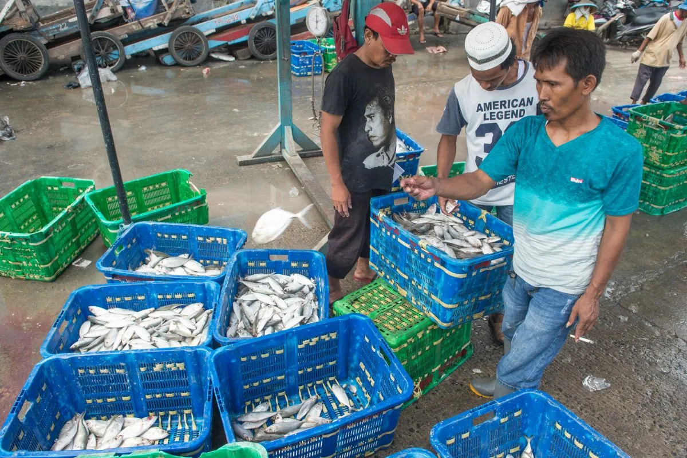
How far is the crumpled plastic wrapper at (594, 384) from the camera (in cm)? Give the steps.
Endpoints: (582, 380), (609, 387)
Actual size ≈ 19.0 cm
Size in the image = √((609 − 582)² + (387 − 380)²) = 28 px
Focal length ≈ 500 px
Distance from the camera = focal length × actual size / size in the image = 500 × 19.0 / 28 = 339.3 cm
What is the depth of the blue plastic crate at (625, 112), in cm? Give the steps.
Endpoints: (611, 110), (640, 106)
Actual size ≈ 37.3 cm
Size in the image = √((640 − 611)² + (110 − 106)²) = 29 px
Distance from the camera = focal length × actual size / size in the image = 500 × 37.3 / 29 = 643.1 cm
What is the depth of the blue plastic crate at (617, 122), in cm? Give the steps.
Endpoints: (601, 115), (627, 125)
Actual size ≈ 35.0 cm
Size in the image = √((627 − 601)² + (125 − 115)²) = 28 px
Distance from the camera = focal length × actual size / size in the image = 500 × 35.0 / 28 = 625.0 cm
